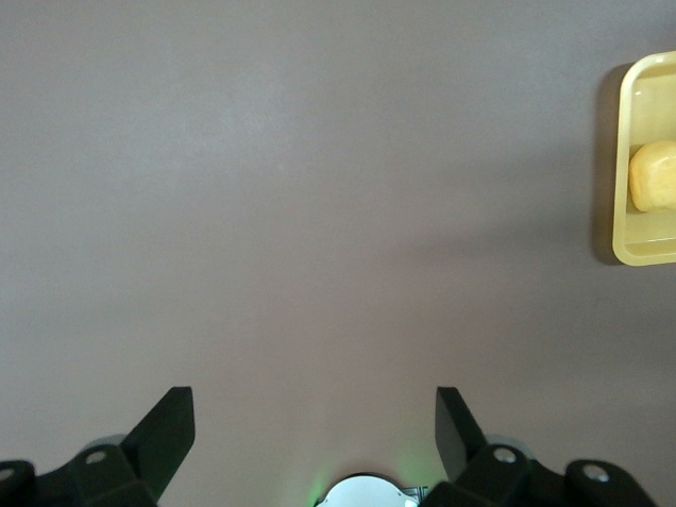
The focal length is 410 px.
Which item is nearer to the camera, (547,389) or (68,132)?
(68,132)

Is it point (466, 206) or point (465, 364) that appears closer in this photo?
point (466, 206)

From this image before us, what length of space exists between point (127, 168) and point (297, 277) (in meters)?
0.287

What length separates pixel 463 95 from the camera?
531 mm

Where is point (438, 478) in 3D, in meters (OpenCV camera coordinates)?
(0.168, 0.376, 0.676)

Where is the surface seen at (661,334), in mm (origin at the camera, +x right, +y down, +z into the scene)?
(472, 118, 590)

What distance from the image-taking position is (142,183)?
0.588 metres

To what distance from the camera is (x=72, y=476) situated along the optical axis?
0.321 ft

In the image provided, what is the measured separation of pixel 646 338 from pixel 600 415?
138 mm

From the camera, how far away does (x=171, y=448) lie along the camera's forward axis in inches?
5.17

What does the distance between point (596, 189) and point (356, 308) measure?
1.206 ft

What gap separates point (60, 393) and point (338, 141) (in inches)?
24.40

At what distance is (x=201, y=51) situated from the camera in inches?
21.23

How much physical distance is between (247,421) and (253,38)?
57.3 centimetres

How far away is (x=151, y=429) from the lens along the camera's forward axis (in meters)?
0.119

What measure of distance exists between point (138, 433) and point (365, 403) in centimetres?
57.4

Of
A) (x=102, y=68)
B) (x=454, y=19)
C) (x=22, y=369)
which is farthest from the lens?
(x=22, y=369)

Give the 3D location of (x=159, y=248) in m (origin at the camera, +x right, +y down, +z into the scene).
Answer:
(-0.264, -0.008, 0.610)

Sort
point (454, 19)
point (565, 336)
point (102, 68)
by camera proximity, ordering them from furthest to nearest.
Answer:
point (565, 336), point (102, 68), point (454, 19)

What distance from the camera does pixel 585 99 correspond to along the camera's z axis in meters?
0.522

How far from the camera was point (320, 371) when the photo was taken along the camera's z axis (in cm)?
64.2

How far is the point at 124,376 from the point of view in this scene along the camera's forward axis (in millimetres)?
669

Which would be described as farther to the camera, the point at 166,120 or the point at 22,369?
the point at 22,369
